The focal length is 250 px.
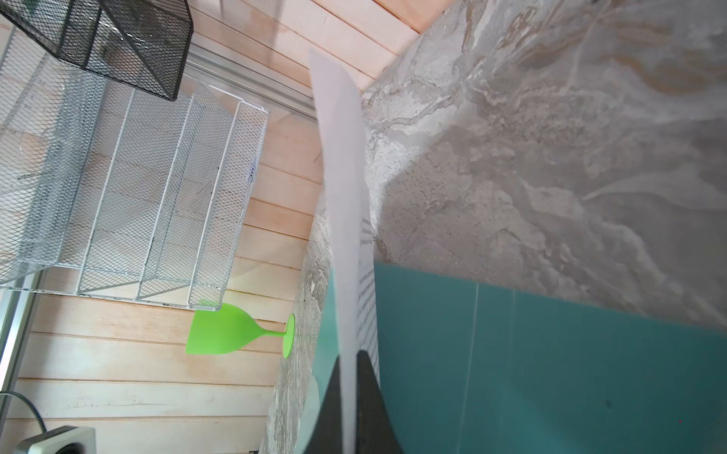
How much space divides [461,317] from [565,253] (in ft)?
0.20

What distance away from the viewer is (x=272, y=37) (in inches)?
16.00

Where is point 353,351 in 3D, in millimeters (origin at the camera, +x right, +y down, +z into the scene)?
(2, 36, 77)

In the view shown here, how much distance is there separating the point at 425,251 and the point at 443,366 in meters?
0.07

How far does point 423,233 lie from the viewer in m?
0.20

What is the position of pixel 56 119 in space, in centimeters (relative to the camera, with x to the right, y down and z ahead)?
(-42.3, -14.3, 37.1)

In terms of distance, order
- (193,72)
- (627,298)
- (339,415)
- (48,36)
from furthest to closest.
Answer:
(193,72) → (48,36) → (627,298) → (339,415)

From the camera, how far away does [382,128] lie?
31.2cm

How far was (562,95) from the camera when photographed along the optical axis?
124mm

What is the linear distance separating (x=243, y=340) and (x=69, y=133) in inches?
16.24

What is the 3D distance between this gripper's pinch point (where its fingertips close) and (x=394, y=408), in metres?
0.12

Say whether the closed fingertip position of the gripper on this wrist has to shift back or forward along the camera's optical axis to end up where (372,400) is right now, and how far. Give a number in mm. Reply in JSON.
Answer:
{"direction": "back", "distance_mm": 24}

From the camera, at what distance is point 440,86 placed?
0.22 m

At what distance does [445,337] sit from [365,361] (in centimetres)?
8.9

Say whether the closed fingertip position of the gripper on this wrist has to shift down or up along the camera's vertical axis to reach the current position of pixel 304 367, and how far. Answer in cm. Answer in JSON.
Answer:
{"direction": "down", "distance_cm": 14.6}

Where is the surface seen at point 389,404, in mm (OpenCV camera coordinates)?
(32, 124, 185)

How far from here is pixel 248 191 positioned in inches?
17.35

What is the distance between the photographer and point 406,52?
298mm

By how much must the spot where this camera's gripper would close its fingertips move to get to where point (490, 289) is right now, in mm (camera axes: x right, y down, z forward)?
(77, -17, 38)

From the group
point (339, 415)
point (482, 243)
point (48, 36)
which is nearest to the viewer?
point (339, 415)

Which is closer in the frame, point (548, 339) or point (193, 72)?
point (548, 339)

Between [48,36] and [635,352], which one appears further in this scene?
[48,36]

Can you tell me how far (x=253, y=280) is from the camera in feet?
1.83

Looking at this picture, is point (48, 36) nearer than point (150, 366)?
Yes

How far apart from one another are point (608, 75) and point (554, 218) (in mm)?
60

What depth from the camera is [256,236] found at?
1.819ft

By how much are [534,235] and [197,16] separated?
534 mm
